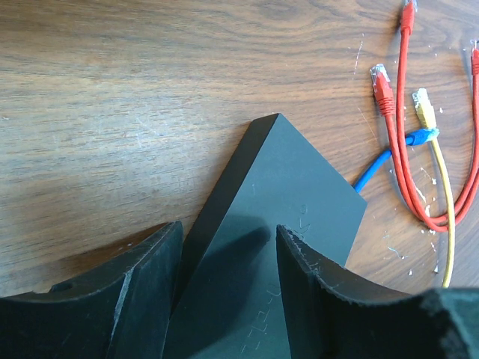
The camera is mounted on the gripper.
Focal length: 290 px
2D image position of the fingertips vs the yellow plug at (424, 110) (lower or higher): lower
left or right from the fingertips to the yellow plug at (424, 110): right
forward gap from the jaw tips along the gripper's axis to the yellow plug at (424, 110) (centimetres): 17
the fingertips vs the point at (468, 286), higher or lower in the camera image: higher
